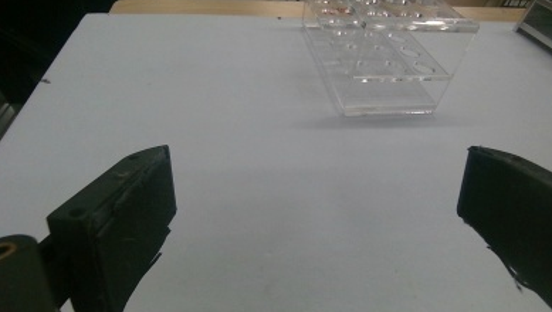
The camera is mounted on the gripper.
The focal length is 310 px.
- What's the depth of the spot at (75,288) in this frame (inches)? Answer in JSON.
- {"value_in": 2.5}
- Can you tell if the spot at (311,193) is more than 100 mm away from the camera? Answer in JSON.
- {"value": true}
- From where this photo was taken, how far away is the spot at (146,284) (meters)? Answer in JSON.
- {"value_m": 0.140}
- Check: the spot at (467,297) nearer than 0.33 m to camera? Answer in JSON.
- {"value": true}
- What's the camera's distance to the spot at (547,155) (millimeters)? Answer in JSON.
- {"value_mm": 221}
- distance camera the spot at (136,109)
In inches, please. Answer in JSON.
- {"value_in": 8.7}
